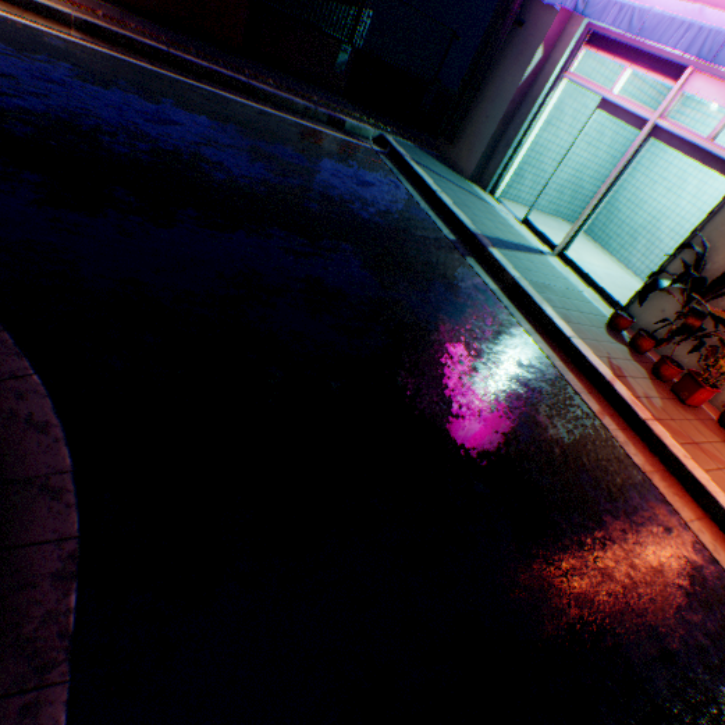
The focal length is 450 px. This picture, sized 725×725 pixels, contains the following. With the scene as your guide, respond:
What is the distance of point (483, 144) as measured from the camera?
9.76 meters

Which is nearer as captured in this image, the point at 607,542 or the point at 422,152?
the point at 607,542

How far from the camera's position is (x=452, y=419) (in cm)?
382

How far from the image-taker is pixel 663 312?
6.56 meters

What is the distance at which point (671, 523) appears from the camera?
3932mm

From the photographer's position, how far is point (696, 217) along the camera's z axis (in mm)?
9025

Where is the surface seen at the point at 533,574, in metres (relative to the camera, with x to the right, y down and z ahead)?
(1.15, 1.42, 2.90)

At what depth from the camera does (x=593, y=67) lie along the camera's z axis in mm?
8824

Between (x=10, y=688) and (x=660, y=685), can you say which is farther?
(x=660, y=685)

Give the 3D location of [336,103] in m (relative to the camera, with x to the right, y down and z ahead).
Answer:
(-0.59, -5.94, 10.57)

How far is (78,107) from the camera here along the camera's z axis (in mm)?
5447

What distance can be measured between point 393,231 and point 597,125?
6.47 m

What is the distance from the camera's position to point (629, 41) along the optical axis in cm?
747

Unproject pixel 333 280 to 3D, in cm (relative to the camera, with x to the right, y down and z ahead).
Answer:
(-30, -86, 480)

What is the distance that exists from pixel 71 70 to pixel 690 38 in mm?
8068

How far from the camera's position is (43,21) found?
718cm

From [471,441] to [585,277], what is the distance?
18.5 ft

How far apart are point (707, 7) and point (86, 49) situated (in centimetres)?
901

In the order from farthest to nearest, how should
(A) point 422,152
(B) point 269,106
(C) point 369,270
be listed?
(A) point 422,152 > (B) point 269,106 > (C) point 369,270

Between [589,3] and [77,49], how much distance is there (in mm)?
7782

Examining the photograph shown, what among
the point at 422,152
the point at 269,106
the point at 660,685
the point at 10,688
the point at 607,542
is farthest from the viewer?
the point at 422,152

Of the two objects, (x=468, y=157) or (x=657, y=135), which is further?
(x=468, y=157)

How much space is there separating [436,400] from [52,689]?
3.06 metres
